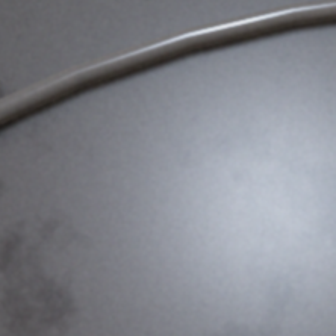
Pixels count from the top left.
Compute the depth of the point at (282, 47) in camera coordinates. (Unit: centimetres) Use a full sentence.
The z-distance from the camera to the point at (282, 47) is 16.5 centimetres.
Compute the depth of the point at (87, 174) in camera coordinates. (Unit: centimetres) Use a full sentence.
The z-distance from the camera to the point at (87, 174) is 16.2 centimetres.
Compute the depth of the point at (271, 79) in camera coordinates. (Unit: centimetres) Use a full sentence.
The z-distance from the camera to the point at (271, 79) is 16.2 centimetres.
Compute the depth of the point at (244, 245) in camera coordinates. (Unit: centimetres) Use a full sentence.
The z-distance from the camera to the point at (244, 245) is 14.4 centimetres.
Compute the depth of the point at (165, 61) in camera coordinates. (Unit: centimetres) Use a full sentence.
The z-distance from the camera to the point at (165, 61) is 17.1 centimetres.
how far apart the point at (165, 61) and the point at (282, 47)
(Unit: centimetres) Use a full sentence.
In the real scene, the point at (165, 61) and the point at (282, 47) are separated by 3.8 centimetres, point to point.
